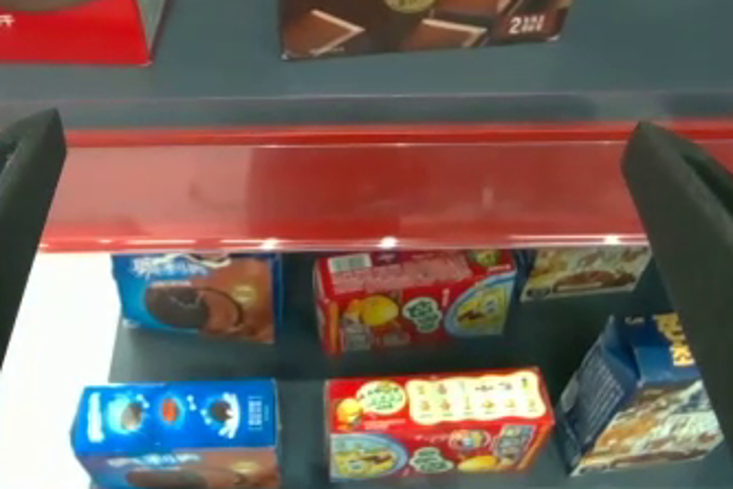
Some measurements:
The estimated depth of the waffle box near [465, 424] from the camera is 438 mm.
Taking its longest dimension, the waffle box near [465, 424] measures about 136 mm.
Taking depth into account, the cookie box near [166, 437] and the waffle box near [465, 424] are 183 mm apart.
